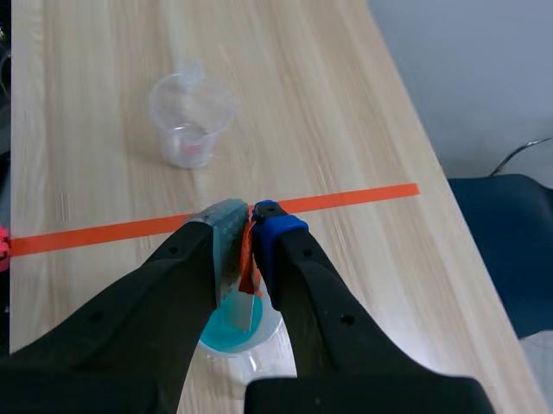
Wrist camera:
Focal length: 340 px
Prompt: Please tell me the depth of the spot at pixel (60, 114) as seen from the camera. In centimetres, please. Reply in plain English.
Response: The camera is separated from the spot at pixel (60, 114) by 42.6 cm.

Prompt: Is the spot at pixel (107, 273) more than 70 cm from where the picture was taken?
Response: No.

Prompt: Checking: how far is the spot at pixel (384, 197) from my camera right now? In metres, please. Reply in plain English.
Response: The distance from the camera to the spot at pixel (384, 197) is 0.509 m.

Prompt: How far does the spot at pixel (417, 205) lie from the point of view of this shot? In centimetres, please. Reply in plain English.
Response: The spot at pixel (417, 205) sits 52.1 cm from the camera.

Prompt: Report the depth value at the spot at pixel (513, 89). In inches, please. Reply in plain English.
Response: The spot at pixel (513, 89) lies at roughly 36.9 in from the camera.

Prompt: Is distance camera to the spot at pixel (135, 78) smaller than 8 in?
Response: No.

